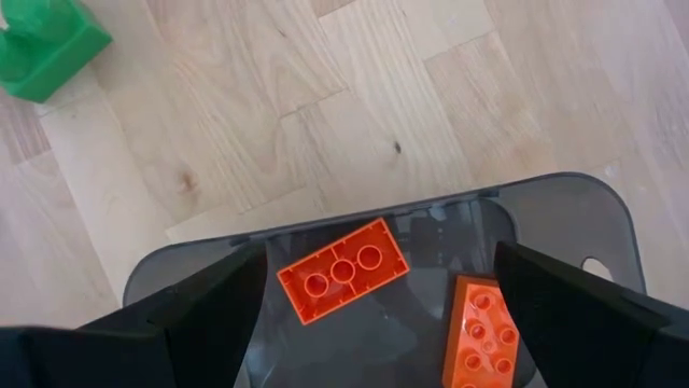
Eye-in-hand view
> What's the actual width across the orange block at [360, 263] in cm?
3.1
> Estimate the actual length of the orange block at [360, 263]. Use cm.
6.1
